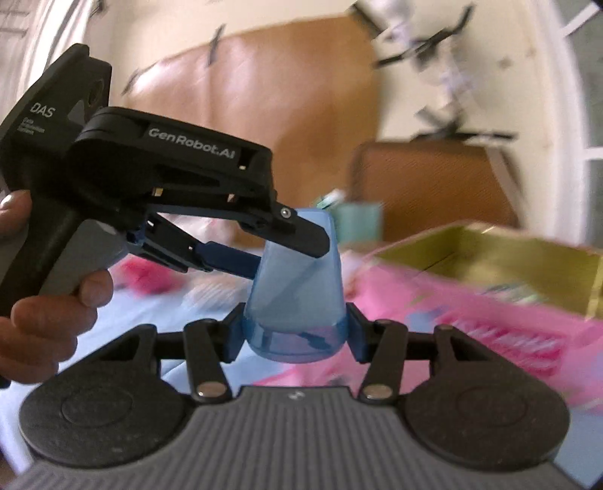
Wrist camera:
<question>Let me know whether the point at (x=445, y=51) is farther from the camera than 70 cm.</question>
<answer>no</answer>
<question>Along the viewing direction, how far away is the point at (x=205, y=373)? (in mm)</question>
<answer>63 mm</answer>
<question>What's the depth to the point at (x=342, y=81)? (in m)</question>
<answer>0.501 m</answer>
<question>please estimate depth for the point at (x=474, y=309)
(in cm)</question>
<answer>17.3 cm</answer>
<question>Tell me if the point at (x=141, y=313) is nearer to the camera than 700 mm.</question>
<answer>yes</answer>
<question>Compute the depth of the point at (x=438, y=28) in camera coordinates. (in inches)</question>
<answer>16.5 in</answer>
